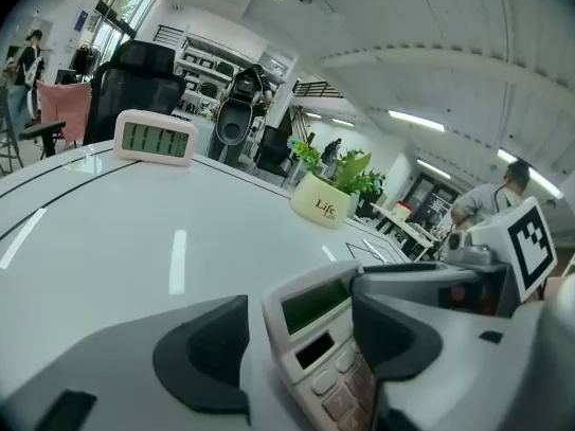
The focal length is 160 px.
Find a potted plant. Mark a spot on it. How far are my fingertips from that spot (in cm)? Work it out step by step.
Where the fingertips would meet: at (313, 295), depth ≈ 11.0 cm
Potted plant: at (321, 200), depth ≈ 29.7 cm
Ahead = object depth - fingertip depth = 29.7 - 11.0 = 18.7 cm
Right of the fingertips ≈ 2.8 cm
Down from the fingertips ≈ -9.4 cm
Distance = √(ahead² + right² + down²) = √(18.7² + 2.8² + (-9.4)²) = 21.1 cm
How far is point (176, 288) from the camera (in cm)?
9.4
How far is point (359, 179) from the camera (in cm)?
29.0
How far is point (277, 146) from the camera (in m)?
2.31
